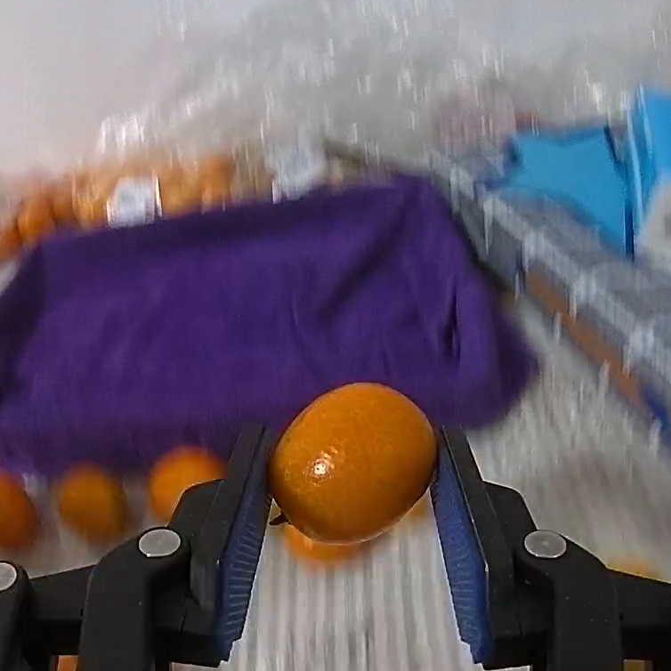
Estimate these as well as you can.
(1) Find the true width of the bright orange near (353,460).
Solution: 3.5 centimetres
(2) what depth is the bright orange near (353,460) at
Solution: 10.2 centimetres
